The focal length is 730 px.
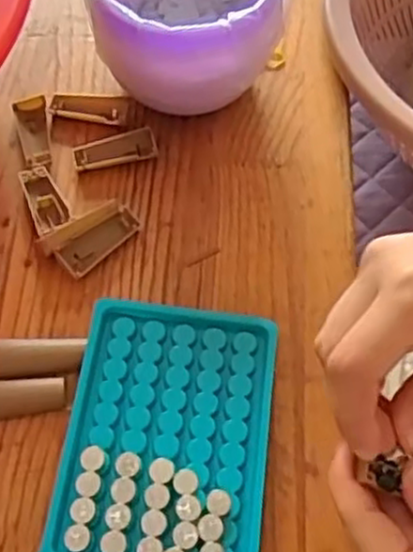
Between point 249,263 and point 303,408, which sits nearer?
point 303,408

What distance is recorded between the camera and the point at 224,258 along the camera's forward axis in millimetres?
412

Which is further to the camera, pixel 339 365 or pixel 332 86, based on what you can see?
pixel 332 86

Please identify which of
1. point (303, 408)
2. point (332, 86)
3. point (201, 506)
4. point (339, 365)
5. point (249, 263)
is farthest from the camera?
point (332, 86)

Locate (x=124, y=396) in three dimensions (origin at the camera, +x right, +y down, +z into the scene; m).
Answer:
(-0.040, 0.059, 0.363)

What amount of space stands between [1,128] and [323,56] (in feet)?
0.704

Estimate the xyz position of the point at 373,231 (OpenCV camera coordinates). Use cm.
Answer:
(12.4, -3.3, 54.7)

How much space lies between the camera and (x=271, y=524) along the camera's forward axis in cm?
34.8

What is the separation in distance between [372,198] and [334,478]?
316mm

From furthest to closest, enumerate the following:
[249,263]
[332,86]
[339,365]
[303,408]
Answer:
[332,86], [249,263], [303,408], [339,365]

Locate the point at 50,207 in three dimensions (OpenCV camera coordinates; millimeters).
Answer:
(-90, -40, 421)

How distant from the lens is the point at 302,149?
0.449 m

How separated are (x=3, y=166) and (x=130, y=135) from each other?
7.9 centimetres

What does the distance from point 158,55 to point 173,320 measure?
0.465 ft

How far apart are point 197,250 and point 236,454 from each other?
119mm

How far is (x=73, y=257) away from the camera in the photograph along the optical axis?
40.7cm

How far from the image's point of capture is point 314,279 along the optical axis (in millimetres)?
406

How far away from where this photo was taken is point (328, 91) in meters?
0.471

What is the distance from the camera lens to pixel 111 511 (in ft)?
1.088

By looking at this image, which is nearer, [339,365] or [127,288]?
[339,365]

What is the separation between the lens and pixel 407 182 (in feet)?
1.823

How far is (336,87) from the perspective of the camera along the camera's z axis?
0.473 metres

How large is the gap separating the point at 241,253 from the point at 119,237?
0.070 metres
